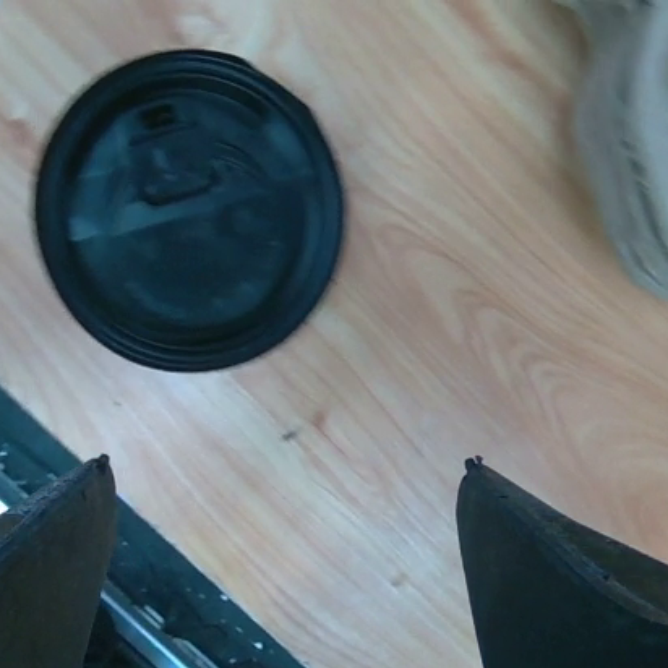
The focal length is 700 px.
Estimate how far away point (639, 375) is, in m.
0.300
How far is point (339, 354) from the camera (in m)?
0.302
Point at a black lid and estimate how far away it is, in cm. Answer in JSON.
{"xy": [190, 182], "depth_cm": 21.6}
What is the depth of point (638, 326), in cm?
29.8
